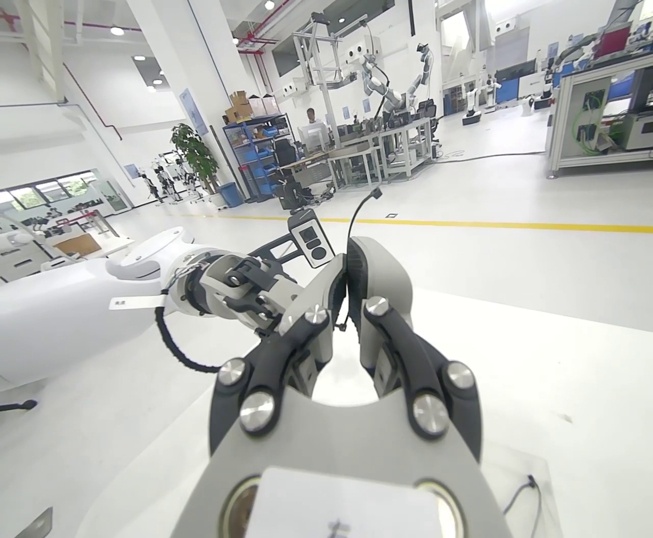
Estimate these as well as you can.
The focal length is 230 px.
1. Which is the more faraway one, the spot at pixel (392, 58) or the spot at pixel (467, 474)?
The spot at pixel (392, 58).
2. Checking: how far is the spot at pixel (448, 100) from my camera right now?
5.62 m.
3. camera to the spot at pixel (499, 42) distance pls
4.75 m.
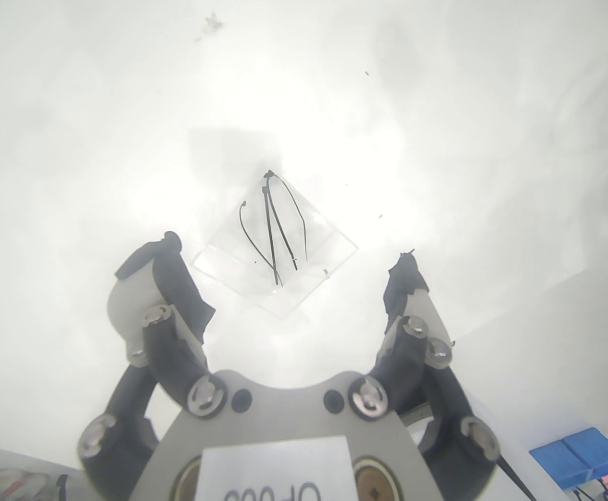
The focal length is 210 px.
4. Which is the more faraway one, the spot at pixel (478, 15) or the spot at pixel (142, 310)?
The spot at pixel (478, 15).
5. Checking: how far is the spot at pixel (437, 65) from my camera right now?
0.17 m.
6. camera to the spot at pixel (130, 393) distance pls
0.07 m.
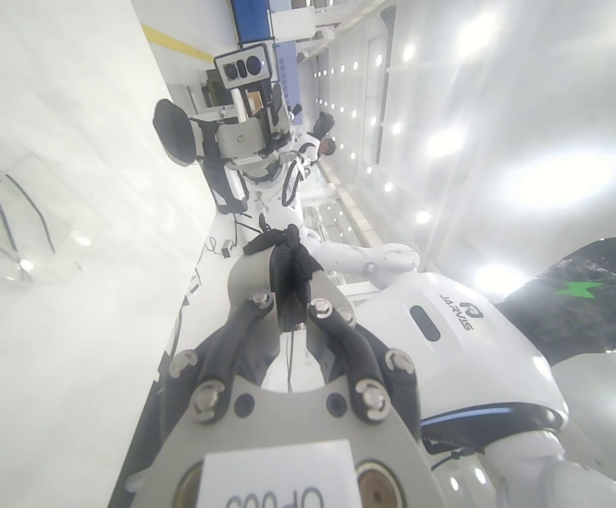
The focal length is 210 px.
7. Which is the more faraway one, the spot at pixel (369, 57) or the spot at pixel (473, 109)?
The spot at pixel (369, 57).
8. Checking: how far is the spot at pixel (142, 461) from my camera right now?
0.53 m.
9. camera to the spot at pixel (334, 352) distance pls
0.08 m.
